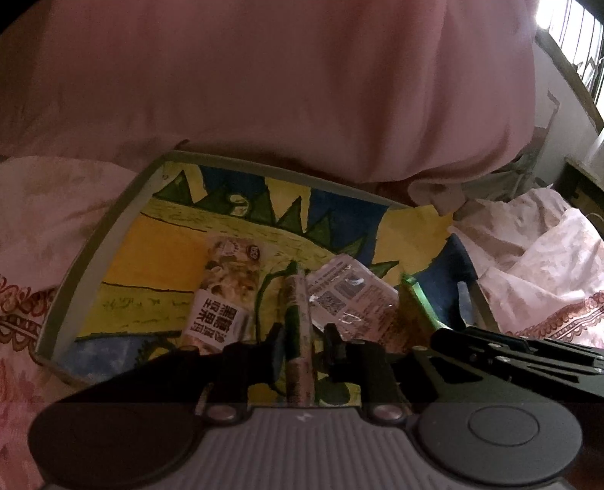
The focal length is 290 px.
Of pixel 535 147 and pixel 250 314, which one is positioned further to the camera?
pixel 535 147

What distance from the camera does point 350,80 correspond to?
1.160 feet

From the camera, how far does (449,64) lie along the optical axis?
0.307 meters

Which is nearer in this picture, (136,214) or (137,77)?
(136,214)

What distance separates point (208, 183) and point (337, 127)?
207mm

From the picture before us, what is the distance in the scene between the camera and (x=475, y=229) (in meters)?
0.426

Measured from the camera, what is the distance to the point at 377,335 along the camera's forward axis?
0.689ft

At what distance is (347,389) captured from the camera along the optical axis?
0.169 metres

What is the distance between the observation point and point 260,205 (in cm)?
30.5

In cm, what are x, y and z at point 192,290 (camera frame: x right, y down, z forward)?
(-8.2, 3.3, 19.9)

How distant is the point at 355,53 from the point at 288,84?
106mm

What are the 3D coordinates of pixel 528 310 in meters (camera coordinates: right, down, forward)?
(0.271, 0.073, 0.252)

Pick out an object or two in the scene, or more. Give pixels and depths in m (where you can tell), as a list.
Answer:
- grey-rimmed tray [92, 245]: 0.169 m
- QR code [328, 303]: 0.223 m
- nut-bar packet [225, 286]: 0.164 m
- thin snack stick [299, 340]

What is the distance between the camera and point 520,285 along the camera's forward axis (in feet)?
0.861

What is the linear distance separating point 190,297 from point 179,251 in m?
0.050

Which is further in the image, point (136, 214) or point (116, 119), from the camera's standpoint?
point (116, 119)

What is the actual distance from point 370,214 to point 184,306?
0.783ft

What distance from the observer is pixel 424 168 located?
1.369 feet
